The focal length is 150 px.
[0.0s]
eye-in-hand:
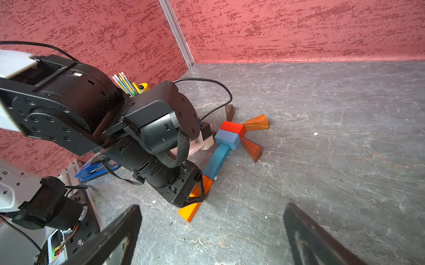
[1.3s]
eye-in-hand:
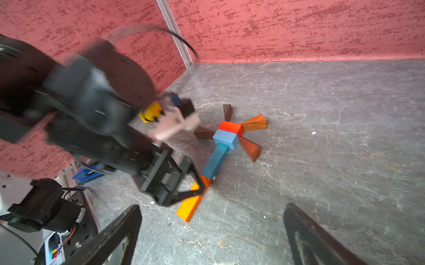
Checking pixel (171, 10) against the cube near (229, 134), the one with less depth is the cube near (229, 134).
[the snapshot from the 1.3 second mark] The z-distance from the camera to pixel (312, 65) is 0.47 m.
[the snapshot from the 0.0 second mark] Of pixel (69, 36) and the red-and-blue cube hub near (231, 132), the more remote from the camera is pixel (69, 36).
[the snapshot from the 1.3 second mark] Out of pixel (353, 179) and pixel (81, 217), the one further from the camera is pixel (81, 217).
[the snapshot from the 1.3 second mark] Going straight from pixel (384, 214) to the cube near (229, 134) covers 0.28 m.
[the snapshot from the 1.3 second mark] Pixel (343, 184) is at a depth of 0.25 m.
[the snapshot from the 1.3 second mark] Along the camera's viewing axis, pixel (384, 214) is 0.21 m out.
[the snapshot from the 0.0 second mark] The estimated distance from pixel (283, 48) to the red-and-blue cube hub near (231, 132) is 0.39 m.
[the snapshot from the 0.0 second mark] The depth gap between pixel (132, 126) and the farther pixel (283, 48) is 0.38 m.
